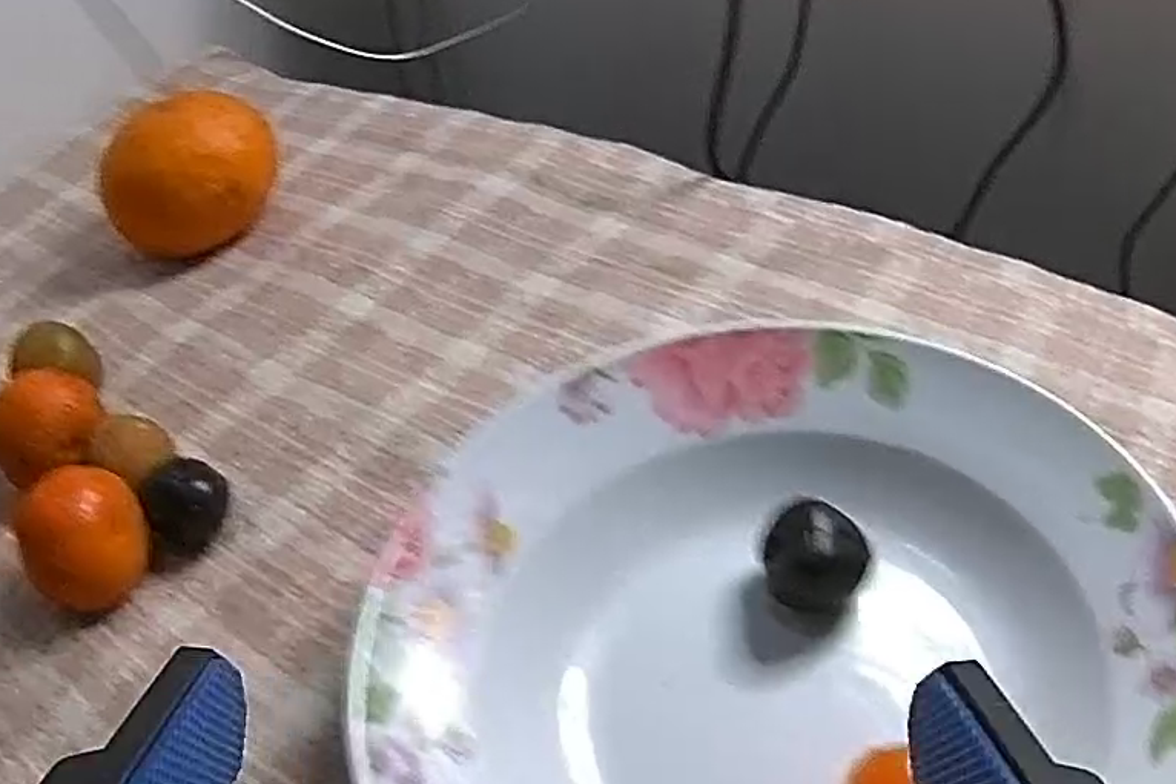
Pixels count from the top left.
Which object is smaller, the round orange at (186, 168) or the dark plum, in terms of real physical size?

dark plum

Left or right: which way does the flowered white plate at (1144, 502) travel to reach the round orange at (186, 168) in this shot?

left

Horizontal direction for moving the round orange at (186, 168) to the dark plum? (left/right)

right

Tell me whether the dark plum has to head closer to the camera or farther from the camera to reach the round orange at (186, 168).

farther

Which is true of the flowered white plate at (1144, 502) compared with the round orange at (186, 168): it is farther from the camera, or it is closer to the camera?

closer

